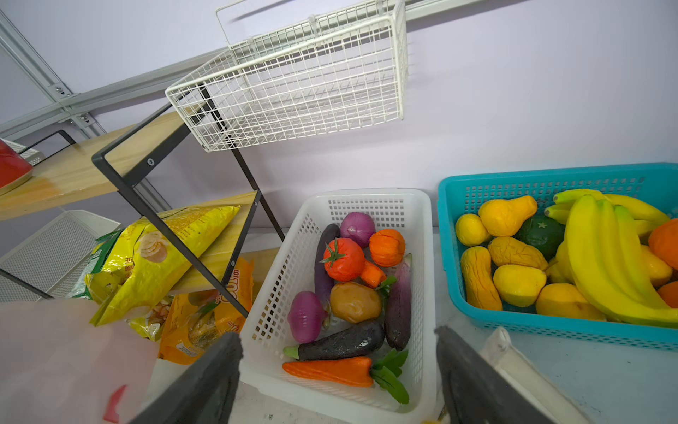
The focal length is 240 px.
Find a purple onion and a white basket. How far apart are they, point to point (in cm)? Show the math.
Purple onion: pixel (307, 314), depth ~ 37.7 cm
White basket: pixel (399, 209), depth ~ 48.7 cm
Offset across the image ~ 23.3 cm
Depth offset = 48.7 - 37.7 = 11.0 cm
Total distance = sqrt(offset across the image**2 + depth offset**2) = sqrt(23.3**2 + 11.0**2) = 25.8 cm
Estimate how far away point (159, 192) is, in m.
0.72
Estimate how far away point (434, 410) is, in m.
0.23
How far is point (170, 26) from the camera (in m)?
0.40
